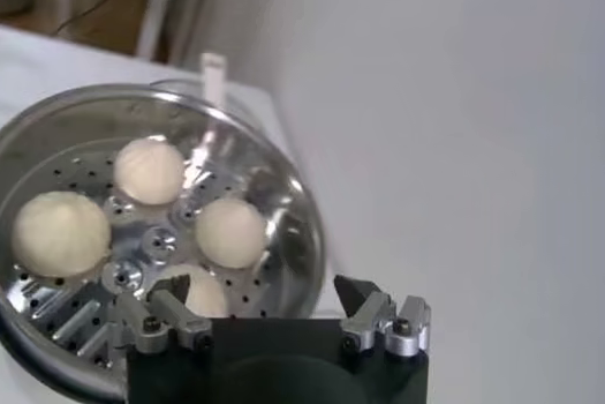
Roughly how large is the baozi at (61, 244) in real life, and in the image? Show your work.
True size ≈ 7.0 cm
Endpoints: (61, 192), (61, 277)
Size in pixels = 277 - 192 = 85 px
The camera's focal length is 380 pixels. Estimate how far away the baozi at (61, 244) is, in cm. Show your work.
Depth = focal length * true size / size in pixels = 380 * 7.0 / 85 = 31.3 cm
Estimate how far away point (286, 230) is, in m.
0.418
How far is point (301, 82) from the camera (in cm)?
81.5
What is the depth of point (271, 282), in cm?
40.0
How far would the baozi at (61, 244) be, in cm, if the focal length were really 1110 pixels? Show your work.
Depth = focal length * true size / size in pixels = 1110 * 7.0 / 85 = 91.4 cm
